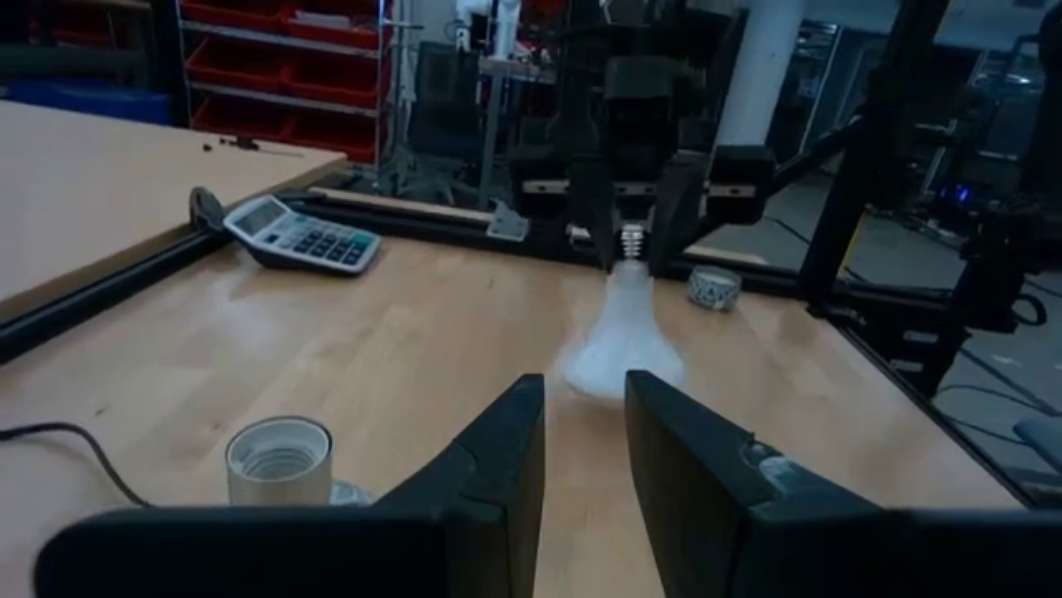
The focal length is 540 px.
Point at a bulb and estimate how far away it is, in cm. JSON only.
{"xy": [624, 346], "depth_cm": 38.2}
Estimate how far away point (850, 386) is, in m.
0.524
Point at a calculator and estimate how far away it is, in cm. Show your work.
Position in the image: (292, 241)
Endpoints: (227, 215), (365, 267)
Span in pixels = √((365 - 227)² + (267 - 215)²) = 147 px
Actual span ≈ 15.0 cm
Depth = focal length · actual span / span in pixels = 540 · 15.0 / 147 = 55.1 cm
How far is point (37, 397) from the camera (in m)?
0.331
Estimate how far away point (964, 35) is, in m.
4.575
